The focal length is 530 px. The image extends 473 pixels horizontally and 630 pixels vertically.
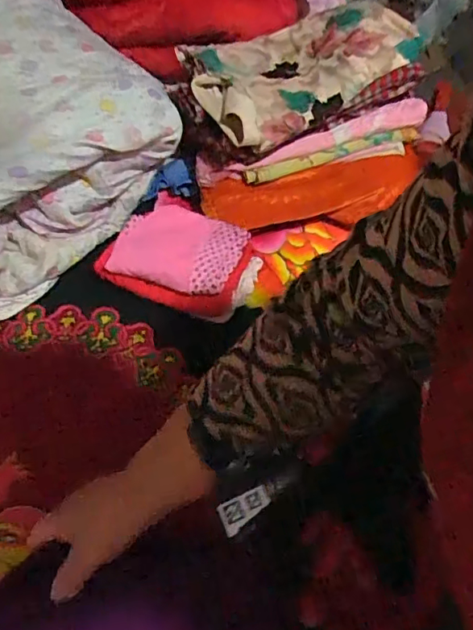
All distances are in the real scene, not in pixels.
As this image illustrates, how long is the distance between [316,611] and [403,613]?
0.09 metres

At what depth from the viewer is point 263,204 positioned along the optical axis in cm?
72.1

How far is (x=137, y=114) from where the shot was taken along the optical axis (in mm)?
681

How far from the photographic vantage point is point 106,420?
0.64 m

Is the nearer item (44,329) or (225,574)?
(225,574)

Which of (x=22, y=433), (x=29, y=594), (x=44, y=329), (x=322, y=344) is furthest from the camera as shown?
(x=44, y=329)

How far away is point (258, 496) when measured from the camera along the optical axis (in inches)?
14.58

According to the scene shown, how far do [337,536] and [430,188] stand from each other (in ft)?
1.37

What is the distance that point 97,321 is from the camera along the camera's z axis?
2.301 feet

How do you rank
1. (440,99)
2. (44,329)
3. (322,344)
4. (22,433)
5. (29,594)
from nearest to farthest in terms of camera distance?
1. (322,344)
2. (29,594)
3. (22,433)
4. (44,329)
5. (440,99)

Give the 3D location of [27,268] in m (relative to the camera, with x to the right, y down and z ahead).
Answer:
(-0.276, -0.061, 0.718)

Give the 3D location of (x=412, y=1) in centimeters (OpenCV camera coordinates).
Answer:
(66.6, -118.2, 203.8)

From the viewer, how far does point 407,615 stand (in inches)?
20.03

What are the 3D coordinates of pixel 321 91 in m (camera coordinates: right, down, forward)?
(0.114, -0.296, 0.715)

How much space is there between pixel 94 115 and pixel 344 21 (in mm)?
369

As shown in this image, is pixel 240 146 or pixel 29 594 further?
pixel 240 146

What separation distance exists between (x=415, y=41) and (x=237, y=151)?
0.29m

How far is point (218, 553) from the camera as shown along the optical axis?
560 mm

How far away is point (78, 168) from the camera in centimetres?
66.1

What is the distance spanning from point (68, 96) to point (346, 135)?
369 mm

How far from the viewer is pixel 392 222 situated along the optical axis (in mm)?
287

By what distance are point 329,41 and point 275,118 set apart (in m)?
0.15

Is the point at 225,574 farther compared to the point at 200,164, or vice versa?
the point at 200,164
